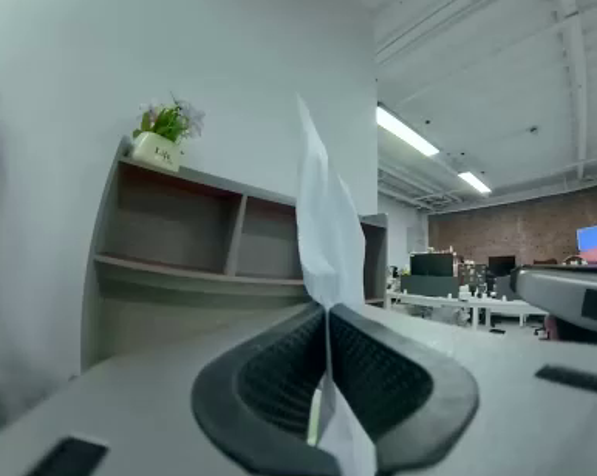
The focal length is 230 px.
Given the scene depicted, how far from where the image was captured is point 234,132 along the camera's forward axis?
70.6 centimetres

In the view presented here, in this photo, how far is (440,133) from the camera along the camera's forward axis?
2742 mm

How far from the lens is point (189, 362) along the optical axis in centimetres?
61.0

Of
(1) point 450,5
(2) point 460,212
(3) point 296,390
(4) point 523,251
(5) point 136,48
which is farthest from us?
(2) point 460,212

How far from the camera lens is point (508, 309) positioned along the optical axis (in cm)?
172.3

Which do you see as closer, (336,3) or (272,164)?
(272,164)

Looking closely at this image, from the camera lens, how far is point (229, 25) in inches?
26.92

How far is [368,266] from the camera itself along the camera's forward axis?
90.8cm

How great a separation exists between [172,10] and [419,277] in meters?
3.12

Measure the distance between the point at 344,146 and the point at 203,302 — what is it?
2.663 ft

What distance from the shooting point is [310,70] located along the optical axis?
2.907 feet

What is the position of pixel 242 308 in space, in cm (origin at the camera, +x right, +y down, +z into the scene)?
(-16.8, 21.1, 70.0)

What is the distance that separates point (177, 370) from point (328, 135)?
0.98 meters

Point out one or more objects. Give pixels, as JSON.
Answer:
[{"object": "thin white sheet", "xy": [331, 218]}]

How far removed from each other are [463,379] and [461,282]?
2955 millimetres

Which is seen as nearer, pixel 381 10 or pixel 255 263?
pixel 255 263

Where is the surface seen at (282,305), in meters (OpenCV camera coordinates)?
(-0.054, 0.220, 0.769)

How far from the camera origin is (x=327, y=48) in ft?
3.13
